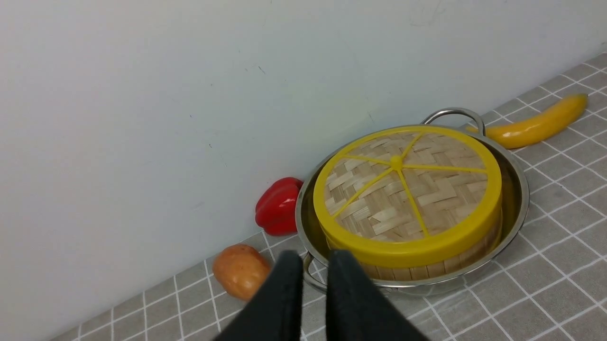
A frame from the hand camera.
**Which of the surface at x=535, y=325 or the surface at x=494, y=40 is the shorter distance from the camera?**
The nearer one is the surface at x=535, y=325.

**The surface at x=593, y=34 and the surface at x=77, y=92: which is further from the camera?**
I think the surface at x=593, y=34.

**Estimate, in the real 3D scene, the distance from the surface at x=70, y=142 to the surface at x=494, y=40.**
The distance is about 23.3 in.

